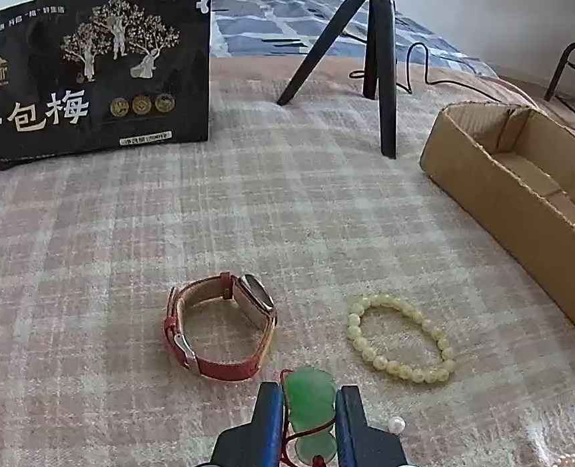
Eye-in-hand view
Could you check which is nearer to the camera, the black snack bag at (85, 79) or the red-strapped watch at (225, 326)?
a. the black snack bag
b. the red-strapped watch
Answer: b.
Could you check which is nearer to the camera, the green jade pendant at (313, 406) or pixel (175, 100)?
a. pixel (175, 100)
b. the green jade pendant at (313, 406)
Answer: b.
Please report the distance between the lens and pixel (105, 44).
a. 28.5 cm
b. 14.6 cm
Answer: a.
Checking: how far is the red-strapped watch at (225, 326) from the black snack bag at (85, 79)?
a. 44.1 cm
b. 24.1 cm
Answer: b.
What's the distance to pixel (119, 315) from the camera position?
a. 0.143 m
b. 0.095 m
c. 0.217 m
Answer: c.
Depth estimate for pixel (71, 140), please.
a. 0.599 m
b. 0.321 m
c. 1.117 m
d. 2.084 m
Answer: b.
